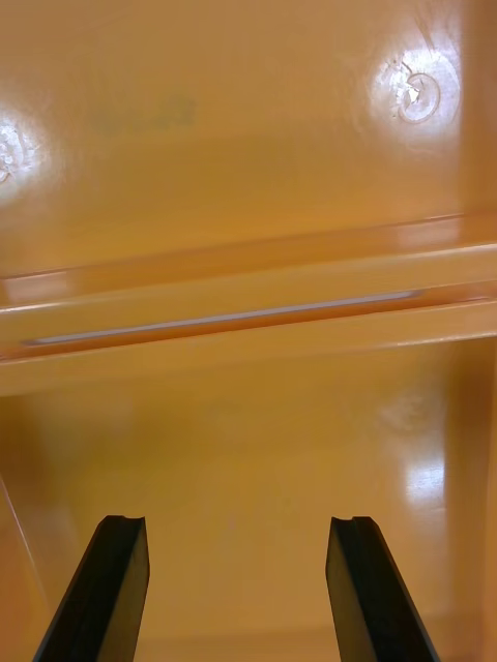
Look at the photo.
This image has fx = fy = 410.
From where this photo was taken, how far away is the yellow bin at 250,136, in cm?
Approximately 19 centimetres
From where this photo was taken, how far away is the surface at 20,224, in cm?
Approximately 21 centimetres
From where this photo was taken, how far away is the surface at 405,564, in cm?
Approximately 27 centimetres
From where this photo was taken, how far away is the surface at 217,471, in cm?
Approximately 25 centimetres
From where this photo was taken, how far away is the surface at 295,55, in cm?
Approximately 18 centimetres
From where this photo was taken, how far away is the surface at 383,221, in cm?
Approximately 21 centimetres
